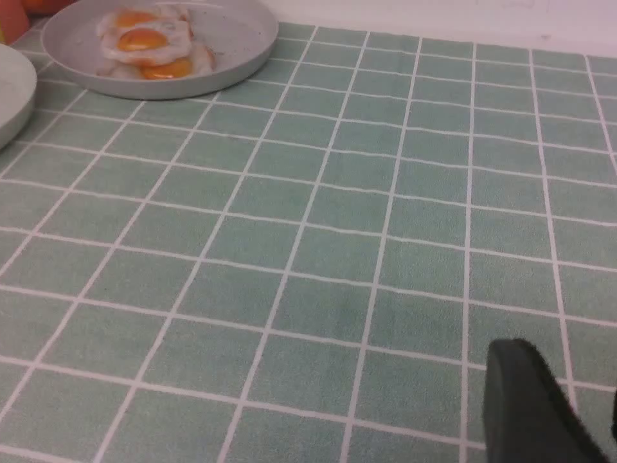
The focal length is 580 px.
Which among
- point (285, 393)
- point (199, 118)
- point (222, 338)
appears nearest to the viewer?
point (285, 393)

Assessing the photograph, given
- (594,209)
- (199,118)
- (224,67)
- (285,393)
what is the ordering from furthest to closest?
1. (224,67)
2. (199,118)
3. (594,209)
4. (285,393)

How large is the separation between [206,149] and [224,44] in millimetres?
156

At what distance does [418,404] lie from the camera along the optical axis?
0.256m

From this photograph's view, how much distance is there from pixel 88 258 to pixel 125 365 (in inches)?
3.08

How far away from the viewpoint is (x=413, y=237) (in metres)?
0.338

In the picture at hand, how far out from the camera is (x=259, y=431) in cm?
24.8

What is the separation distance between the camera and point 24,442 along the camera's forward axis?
0.247 m

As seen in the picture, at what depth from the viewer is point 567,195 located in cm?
36.7

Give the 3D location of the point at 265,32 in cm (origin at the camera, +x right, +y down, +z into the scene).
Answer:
(-3.7, -17.6, 52.4)

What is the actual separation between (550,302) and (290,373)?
14.2 cm

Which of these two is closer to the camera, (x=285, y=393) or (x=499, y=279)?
(x=285, y=393)

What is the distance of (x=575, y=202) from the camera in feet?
1.186

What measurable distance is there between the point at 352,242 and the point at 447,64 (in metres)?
0.242

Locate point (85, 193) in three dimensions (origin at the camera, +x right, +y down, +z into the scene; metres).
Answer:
(-0.137, -0.023, 0.369)

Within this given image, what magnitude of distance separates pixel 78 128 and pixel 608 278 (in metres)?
0.357

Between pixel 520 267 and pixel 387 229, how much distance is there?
78 millimetres

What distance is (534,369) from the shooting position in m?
0.095

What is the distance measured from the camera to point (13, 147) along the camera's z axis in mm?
405

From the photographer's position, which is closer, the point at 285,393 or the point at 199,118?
the point at 285,393

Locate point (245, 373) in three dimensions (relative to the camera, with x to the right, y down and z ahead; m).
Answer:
(-0.029, 0.066, 0.270)

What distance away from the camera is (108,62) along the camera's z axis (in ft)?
1.571

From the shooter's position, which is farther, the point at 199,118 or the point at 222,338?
the point at 199,118
